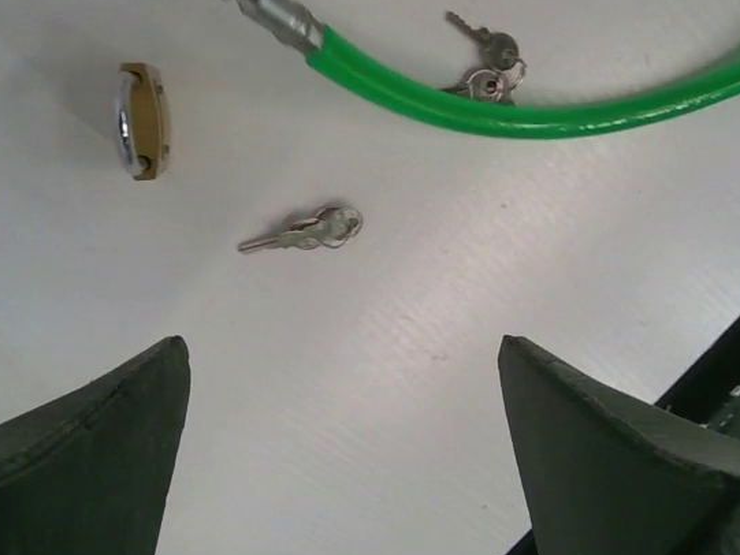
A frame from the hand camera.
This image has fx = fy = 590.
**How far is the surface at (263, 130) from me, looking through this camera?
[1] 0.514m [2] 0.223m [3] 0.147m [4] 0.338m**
2

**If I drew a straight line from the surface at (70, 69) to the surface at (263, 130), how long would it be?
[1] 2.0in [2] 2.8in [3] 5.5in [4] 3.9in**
2

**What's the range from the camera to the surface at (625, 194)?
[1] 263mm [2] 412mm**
1

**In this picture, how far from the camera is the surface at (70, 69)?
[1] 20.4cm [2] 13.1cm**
1

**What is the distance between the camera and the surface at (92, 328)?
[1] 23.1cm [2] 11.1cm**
1

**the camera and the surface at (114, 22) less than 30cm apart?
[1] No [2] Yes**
2

